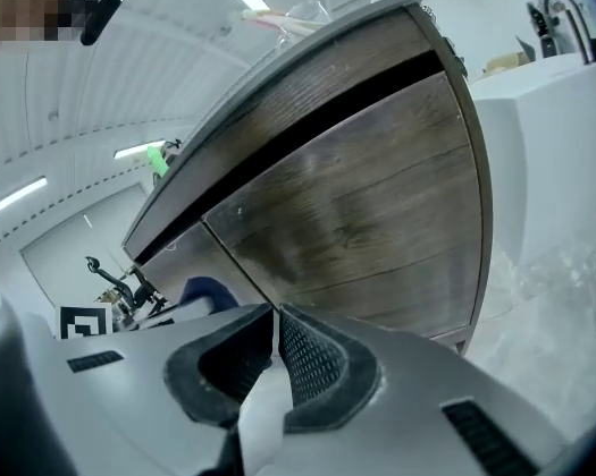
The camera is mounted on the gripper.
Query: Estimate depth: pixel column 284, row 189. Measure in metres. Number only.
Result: 0.200
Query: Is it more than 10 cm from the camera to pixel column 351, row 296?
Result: Yes.
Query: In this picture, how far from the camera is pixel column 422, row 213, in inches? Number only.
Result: 7.3
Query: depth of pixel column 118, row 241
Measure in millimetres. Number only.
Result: 2720
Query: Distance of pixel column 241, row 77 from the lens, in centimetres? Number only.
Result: 253.1
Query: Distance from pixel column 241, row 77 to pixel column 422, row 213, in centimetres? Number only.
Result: 421.3
